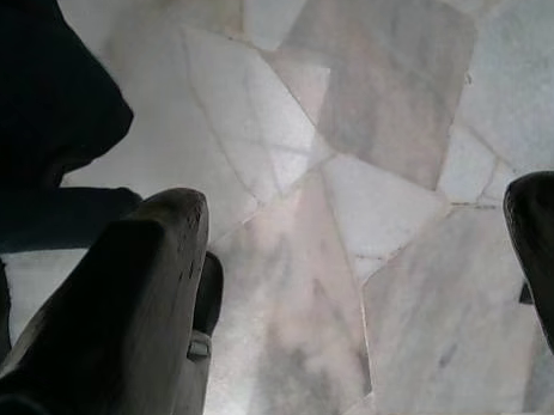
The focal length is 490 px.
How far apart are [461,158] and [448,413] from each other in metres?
0.367

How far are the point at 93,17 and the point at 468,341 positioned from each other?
0.675 metres

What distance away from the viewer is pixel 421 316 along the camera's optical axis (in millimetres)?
680

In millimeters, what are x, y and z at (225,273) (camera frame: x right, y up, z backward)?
(-68, -87, -649)

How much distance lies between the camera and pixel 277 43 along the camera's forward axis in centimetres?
64.2

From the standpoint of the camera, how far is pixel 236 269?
65.0cm

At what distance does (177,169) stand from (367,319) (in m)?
0.331

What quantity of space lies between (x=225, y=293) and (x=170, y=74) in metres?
0.298

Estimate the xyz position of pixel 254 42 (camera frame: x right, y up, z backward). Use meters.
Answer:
(-0.030, 0.220, -0.639)

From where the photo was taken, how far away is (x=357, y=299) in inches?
26.32

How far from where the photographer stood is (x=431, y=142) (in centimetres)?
67.0

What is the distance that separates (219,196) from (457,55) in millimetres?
385

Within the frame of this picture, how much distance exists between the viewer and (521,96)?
681 millimetres

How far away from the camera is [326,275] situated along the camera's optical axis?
0.662 metres

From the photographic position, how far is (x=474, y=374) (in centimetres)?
69.8

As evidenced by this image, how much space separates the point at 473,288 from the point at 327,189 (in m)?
0.254

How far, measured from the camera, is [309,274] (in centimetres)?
66.0

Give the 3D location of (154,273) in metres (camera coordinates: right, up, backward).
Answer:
(-0.017, -0.009, -0.066)
